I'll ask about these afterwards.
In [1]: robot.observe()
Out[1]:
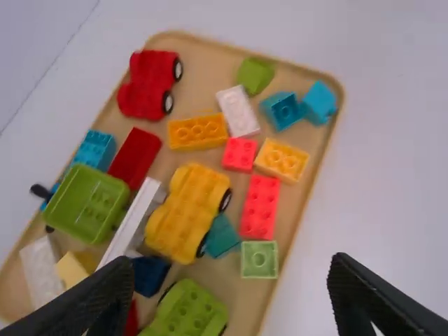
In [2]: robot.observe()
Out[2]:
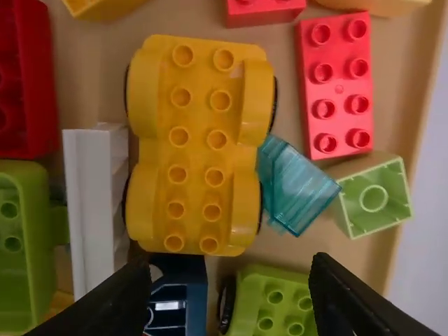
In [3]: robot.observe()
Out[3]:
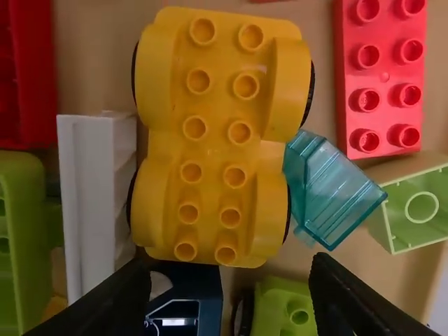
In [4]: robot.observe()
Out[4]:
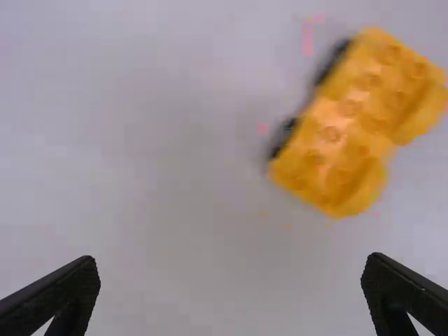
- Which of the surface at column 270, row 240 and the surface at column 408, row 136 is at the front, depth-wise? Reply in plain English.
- It looks like the surface at column 408, row 136 is nearer.
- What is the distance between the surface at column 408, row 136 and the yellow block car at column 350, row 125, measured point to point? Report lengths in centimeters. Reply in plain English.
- It comes to 3.1 cm.
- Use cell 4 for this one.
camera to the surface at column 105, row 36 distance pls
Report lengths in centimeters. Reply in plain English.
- Depth: 16.8 cm.
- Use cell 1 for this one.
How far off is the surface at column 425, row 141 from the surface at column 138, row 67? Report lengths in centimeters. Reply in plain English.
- 34.2 cm or so.
